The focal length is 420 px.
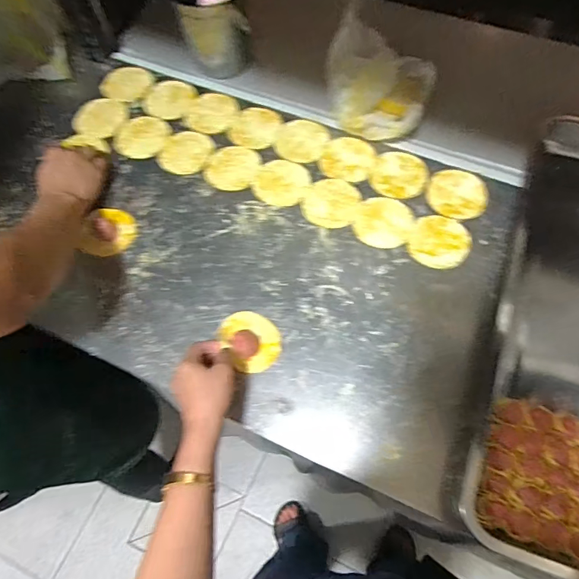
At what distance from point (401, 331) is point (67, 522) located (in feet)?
4.04

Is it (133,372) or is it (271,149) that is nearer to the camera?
(133,372)

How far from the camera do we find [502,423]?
1.500 ft

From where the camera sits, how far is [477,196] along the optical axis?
61.8 centimetres

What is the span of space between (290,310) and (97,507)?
1089mm

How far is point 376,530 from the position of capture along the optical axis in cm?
112.1

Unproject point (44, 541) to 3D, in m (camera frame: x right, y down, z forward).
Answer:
(-0.713, 0.737, 1.202)

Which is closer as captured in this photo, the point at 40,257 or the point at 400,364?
the point at 40,257

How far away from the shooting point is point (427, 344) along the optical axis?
539mm

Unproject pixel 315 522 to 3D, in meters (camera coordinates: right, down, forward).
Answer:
(0.074, 0.655, 1.142)

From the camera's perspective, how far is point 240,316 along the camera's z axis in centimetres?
56.5

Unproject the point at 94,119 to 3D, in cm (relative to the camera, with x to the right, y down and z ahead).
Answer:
(-32.6, -28.4, 72.7)

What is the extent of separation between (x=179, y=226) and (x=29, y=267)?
0.24 metres

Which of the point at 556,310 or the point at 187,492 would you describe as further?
the point at 556,310

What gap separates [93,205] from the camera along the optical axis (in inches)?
24.57

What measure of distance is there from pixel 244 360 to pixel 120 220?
0.30m

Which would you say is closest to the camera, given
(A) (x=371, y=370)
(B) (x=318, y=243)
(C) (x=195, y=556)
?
(C) (x=195, y=556)

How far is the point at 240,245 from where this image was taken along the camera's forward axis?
2.022ft

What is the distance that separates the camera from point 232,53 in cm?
73.2

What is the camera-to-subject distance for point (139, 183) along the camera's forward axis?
2.227ft

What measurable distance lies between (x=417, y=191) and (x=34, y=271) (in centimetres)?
51.2

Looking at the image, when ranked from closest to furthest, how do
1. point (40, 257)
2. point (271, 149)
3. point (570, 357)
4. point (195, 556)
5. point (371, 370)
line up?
1. point (195, 556)
2. point (40, 257)
3. point (371, 370)
4. point (271, 149)
5. point (570, 357)

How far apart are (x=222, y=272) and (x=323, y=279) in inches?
5.65
